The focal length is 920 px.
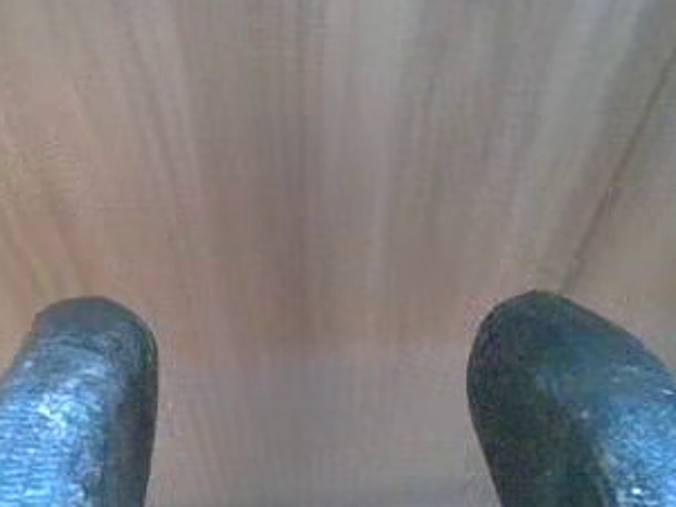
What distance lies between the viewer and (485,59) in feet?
1.093

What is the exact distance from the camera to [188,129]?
1.111ft

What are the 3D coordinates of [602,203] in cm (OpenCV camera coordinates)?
(12.0, -2.2, 42.6)

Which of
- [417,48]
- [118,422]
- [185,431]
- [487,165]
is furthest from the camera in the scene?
[185,431]

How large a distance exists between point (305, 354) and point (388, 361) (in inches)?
2.05

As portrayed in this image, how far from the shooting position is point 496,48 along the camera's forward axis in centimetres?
33.0

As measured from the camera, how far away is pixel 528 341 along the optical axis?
91mm

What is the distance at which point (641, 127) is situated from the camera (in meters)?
0.383

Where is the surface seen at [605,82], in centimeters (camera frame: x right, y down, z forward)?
(10.0, -6.4, 35.5)

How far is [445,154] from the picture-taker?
14.84 inches

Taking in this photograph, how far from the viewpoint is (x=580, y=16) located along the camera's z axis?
32.3 cm

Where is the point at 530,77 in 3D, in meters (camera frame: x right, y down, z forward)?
(0.070, -0.065, 0.346)

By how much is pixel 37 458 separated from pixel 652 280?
47.0 centimetres

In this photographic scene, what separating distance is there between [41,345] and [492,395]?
0.047m

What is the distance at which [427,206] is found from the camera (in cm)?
40.6

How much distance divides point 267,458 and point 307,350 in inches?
6.88

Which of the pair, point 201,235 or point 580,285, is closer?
point 201,235

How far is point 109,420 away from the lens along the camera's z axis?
0.071 m

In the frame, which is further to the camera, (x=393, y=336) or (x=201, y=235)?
(x=393, y=336)

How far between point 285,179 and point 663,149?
161 mm

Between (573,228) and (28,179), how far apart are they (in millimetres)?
250

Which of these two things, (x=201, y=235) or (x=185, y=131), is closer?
(x=185, y=131)

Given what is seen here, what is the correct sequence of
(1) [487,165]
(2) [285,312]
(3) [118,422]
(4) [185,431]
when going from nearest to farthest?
(3) [118,422]
(1) [487,165]
(2) [285,312]
(4) [185,431]
